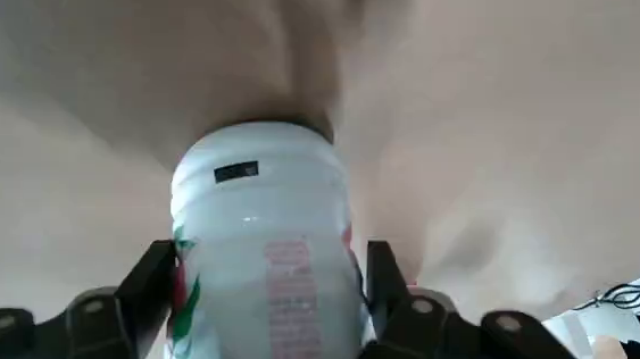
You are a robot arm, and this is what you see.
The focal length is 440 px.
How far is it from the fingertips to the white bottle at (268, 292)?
About 37 millimeters.
